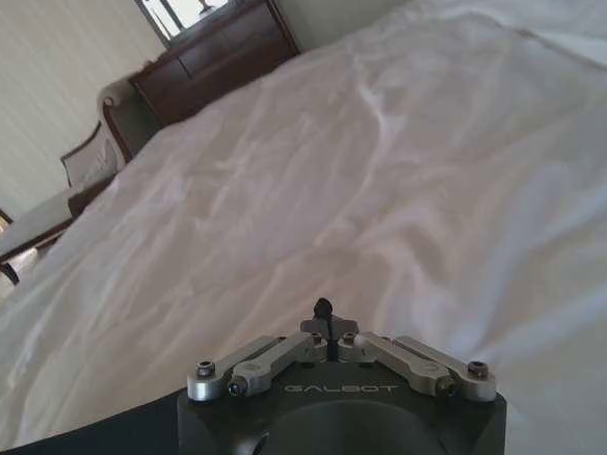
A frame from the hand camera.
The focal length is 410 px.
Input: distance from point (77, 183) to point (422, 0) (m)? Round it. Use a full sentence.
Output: The distance from point (77, 183) to point (422, 0) is 3.36 meters.
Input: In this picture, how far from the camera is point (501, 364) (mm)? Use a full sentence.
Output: In this image, the depth of point (501, 364) is roughly 230 millimeters.
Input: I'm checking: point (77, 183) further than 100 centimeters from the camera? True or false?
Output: True.
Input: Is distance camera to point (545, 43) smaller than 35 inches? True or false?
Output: True.
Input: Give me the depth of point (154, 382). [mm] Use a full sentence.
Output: Point (154, 382) appears at a camera distance of 360 millimeters.
